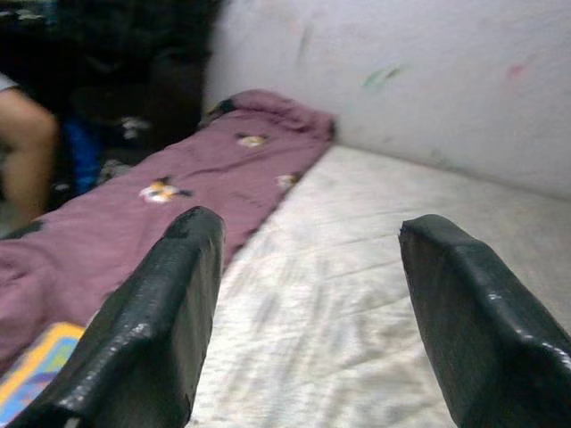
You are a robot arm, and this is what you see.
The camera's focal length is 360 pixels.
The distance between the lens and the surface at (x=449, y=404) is 0.076 meters.
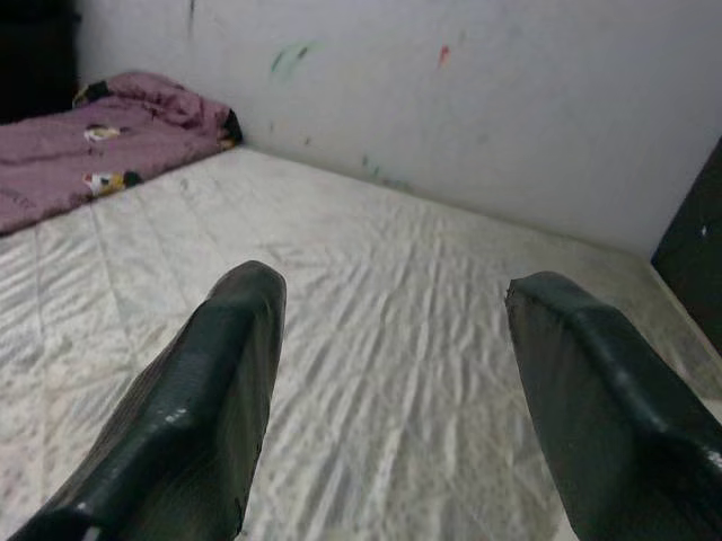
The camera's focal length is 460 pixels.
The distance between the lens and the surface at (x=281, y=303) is 0.099 meters.
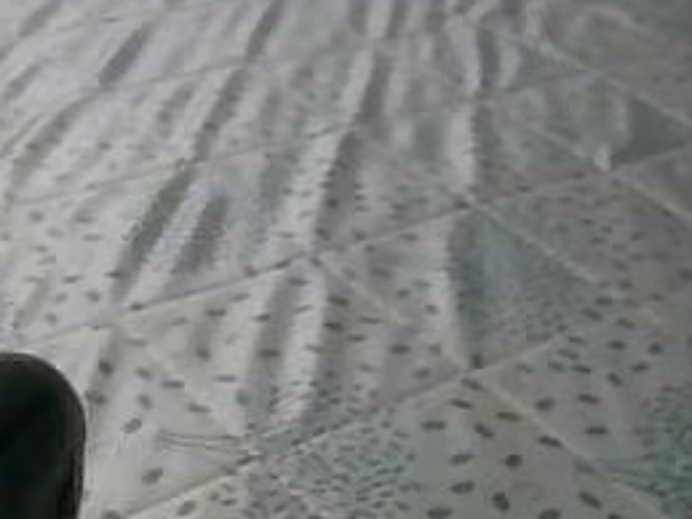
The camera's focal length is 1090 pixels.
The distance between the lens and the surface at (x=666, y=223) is 0.549 meters.
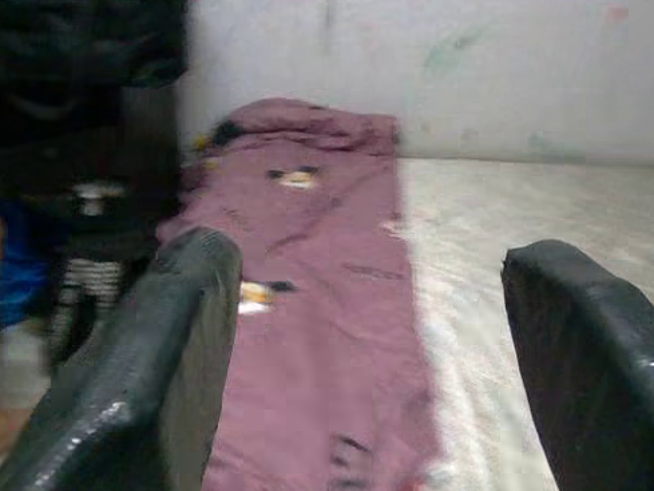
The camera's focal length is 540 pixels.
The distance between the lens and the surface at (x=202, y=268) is 0.080 meters.
